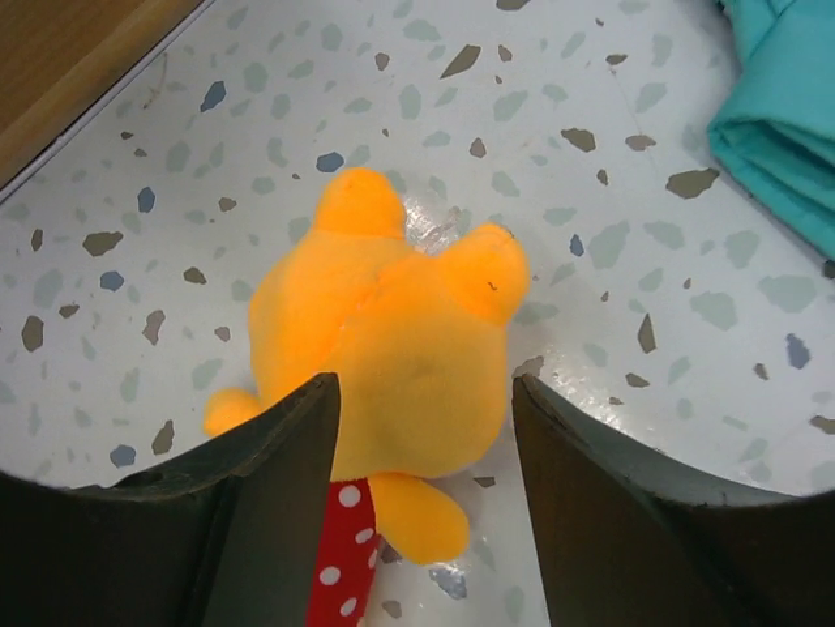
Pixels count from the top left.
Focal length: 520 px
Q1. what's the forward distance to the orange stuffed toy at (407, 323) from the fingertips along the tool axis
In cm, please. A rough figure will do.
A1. 3

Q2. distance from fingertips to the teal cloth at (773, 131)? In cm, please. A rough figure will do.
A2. 20

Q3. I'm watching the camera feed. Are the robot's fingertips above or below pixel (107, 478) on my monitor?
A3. Above

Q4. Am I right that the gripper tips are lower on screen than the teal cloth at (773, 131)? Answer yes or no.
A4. Yes

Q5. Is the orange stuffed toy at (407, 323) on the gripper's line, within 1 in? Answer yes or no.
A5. Yes

